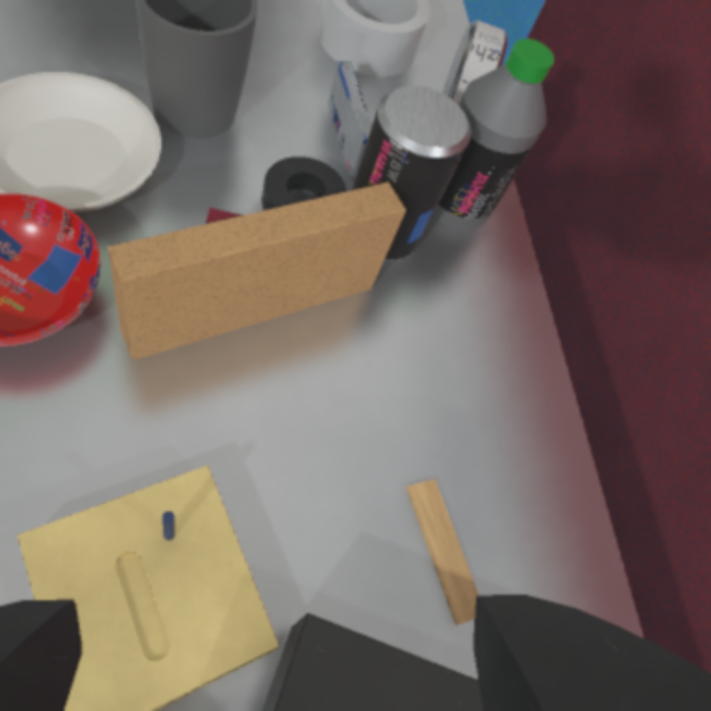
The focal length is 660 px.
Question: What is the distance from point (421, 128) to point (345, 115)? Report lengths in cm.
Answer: ~15 cm

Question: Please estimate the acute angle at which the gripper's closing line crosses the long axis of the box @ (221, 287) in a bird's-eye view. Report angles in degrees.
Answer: ~26 deg

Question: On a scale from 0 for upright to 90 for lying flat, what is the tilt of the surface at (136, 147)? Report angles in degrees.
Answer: ~57 deg

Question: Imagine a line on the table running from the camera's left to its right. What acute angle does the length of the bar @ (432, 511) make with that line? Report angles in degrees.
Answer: ~72 deg

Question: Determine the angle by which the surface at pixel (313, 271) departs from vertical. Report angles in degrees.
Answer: ~0 deg

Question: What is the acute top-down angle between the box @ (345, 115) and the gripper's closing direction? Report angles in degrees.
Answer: ~77 deg

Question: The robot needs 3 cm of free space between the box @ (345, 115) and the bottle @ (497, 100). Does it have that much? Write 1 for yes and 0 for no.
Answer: 1

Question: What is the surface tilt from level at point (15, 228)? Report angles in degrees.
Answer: ~43 deg

